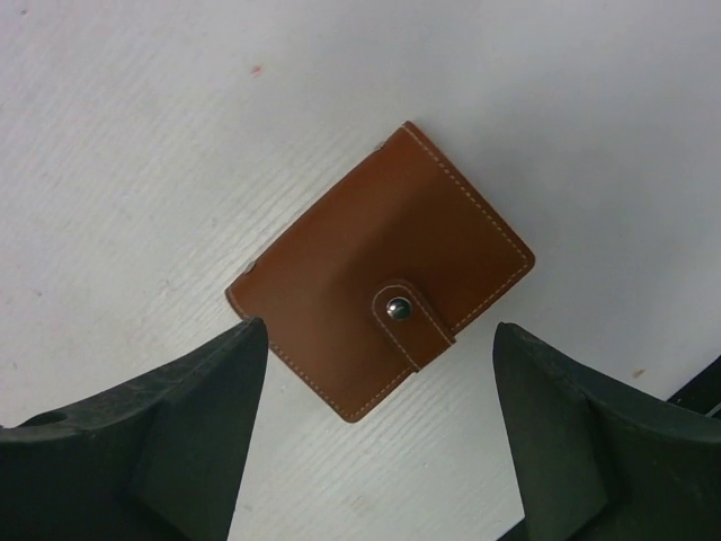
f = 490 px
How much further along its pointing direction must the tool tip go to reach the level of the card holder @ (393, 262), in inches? Estimated 1.8 in.
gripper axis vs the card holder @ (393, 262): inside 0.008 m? No
